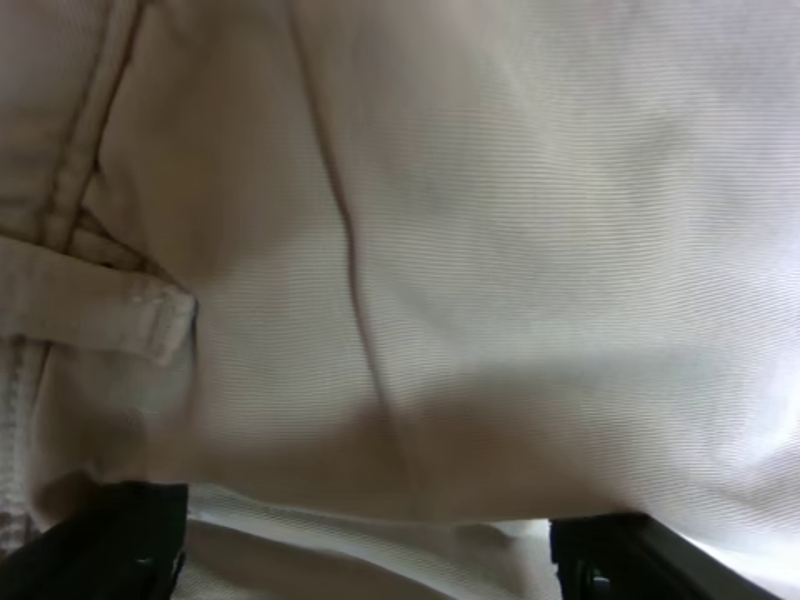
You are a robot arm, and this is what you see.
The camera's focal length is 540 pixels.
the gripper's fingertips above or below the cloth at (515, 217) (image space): below
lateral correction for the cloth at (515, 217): right
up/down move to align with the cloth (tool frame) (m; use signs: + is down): -0.05
